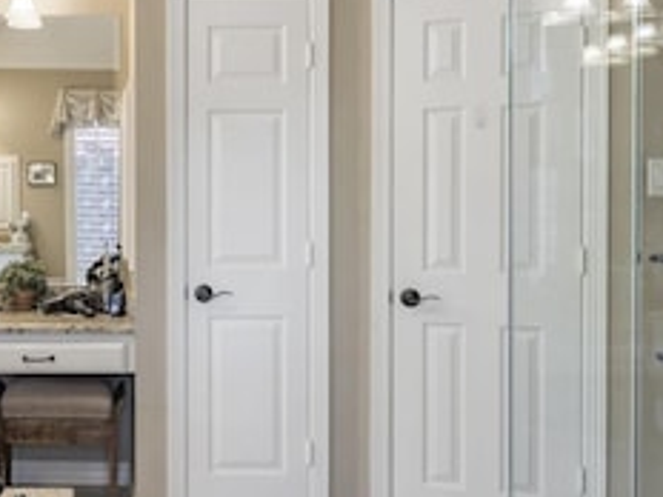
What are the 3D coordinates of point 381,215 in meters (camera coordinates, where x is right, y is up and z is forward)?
(0.15, 0.12, 3.12)

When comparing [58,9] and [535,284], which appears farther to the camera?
[58,9]

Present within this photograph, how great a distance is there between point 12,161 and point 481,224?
76.7 inches

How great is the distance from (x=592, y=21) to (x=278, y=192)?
1.13 metres

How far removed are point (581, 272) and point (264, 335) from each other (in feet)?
3.48

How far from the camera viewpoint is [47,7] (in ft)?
11.6

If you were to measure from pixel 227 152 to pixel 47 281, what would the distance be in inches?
42.2

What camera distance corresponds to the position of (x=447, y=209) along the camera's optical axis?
10.2 feet

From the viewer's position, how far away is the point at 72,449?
11.1 feet

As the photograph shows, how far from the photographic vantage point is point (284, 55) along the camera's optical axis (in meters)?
3.05

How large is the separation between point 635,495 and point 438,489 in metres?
0.74

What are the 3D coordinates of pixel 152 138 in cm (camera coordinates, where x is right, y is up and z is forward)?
(-67, 42, 293)

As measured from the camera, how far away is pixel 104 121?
3496 mm

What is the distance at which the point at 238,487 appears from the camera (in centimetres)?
306

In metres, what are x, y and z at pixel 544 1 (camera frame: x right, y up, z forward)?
(0.59, 0.74, 2.64)

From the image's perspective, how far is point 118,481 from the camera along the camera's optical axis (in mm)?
3245

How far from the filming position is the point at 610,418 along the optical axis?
9.56ft

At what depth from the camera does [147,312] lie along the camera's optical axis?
296 centimetres

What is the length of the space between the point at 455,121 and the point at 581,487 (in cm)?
129

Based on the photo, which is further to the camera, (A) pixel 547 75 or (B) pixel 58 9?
(B) pixel 58 9
